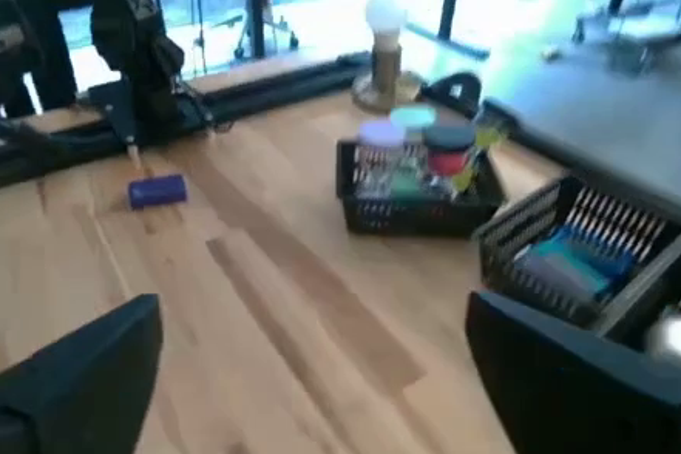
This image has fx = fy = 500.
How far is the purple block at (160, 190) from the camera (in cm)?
54.4
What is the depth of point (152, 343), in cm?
9.7
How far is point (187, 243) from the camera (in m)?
0.502
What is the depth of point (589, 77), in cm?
275.6
